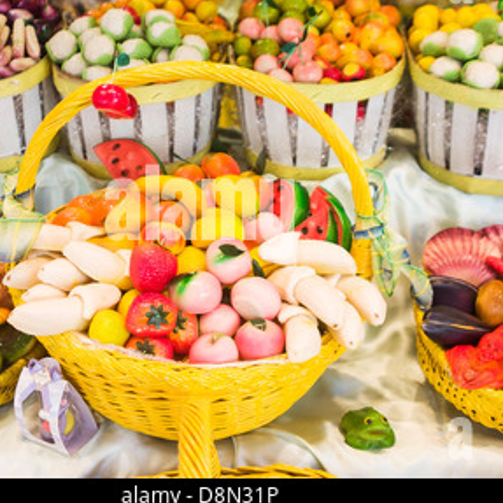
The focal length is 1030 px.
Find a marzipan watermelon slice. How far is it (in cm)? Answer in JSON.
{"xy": [128, 160], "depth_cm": 85.6}
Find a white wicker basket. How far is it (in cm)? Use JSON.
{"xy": [305, 141], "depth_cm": 92.0}
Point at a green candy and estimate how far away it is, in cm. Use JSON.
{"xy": [367, 430], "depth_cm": 78.7}
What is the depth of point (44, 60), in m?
0.943
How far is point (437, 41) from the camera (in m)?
0.918
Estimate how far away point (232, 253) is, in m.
0.748
